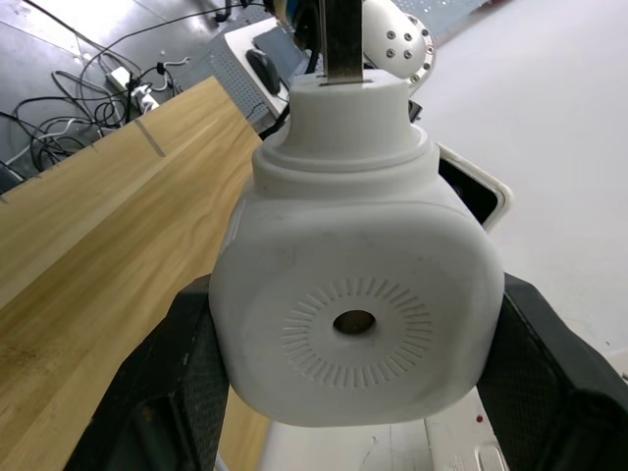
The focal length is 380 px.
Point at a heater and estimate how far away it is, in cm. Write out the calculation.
Position in the image: (352, 293)
Opposite edges: (218, 256), (491, 241)
Size in pixels = sqrt((491 - 218)**2 + (256 - 241)**2) = 273 px
True size ~ 5.0 cm
Depth = focal length * true size / size in pixels = 380 * 5.0 / 273 = 7.0 cm
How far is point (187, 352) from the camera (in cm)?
6.5
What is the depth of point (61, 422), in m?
0.257
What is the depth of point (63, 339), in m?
0.271
